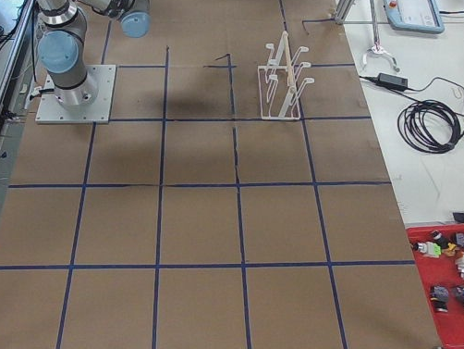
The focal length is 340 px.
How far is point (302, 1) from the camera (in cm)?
146.6
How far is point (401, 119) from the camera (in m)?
1.255
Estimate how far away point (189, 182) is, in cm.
106.1
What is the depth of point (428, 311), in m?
0.880
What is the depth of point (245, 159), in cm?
109.8
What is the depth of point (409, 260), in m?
0.938
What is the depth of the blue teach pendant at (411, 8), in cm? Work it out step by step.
Actual span ~ 22.9 cm
Opposite edges: (384, 8), (438, 8)
Span in the image = 438 - 384 = 54 px
Depth = focal length * actual span / span in the image = 340 * 22.9 / 54 = 144.2 cm
